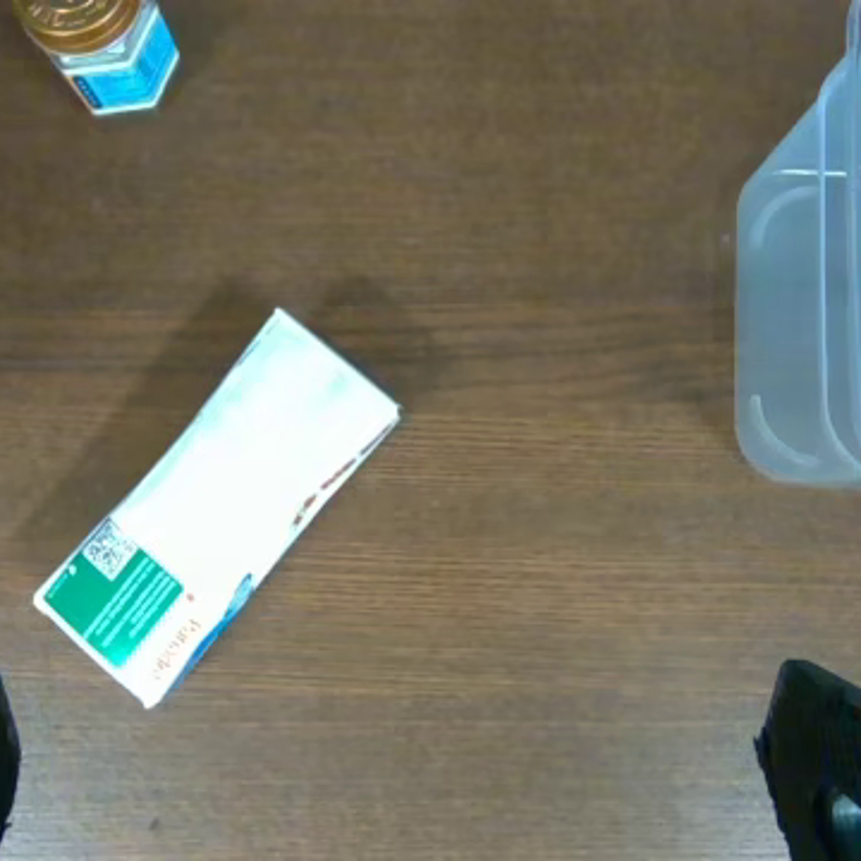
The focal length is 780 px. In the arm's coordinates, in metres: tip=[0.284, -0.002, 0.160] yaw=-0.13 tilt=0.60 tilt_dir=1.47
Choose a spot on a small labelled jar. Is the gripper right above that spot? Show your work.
Small labelled jar: at (104, 37)
Where the gripper would land: (403, 604)
Error right in the image ≈ -0.097 m
Error up in the image ≈ 0.182 m
Image right, in the arm's axes = (cos(yaw), sin(yaw)) = (cos(-0.13), sin(-0.13)) = (0.992, -0.130)
Image up, in the arm's axes = (-sin(yaw), cos(yaw)) = (0.130, 0.992)
Move = error right × image right + error up × image up = -0.097 × (0.992, -0.130) + 0.182 × (0.130, 0.992) = (-0.073, 0.193) m
Target = tip + move = (0.284, -0.002) + (-0.073, 0.193) = (0.211, 0.191) m
Length of the move = √((-0.073)² + 0.193²) = 0.206 m
Lined up (within 0.02 m)? 0.206 ≥ 0.02, so no
